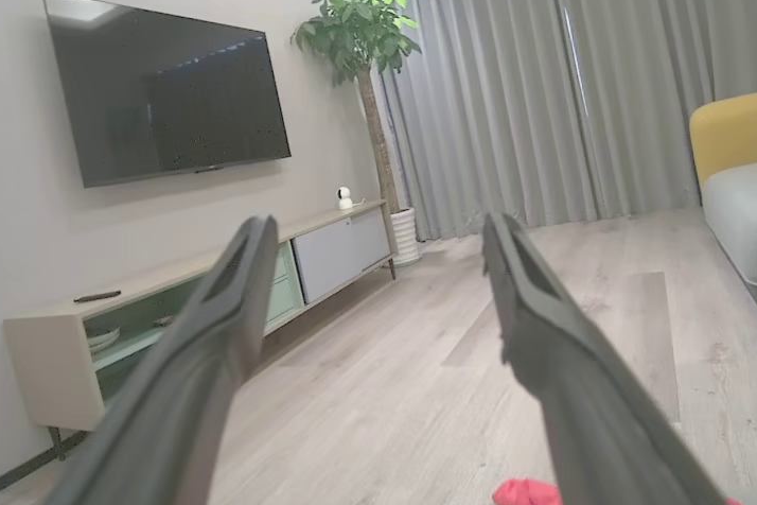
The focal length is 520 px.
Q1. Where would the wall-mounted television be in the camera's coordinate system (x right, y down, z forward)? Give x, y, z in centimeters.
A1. (-91.5, -42.4, 222.4)

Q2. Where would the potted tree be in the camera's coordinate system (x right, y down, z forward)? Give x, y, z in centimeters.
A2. (-12.3, -101.2, 325.8)

